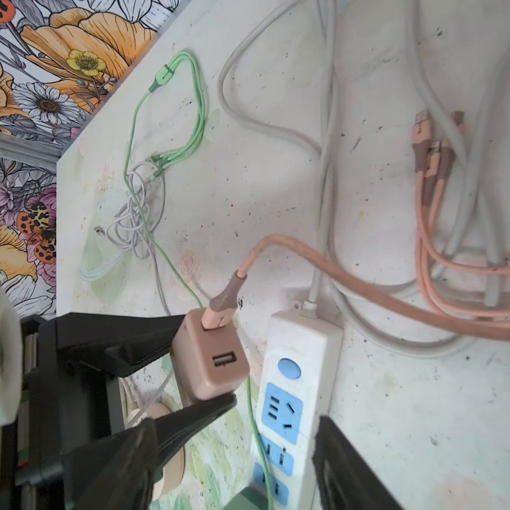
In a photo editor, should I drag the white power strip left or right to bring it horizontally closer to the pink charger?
left
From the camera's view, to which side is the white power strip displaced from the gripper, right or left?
right
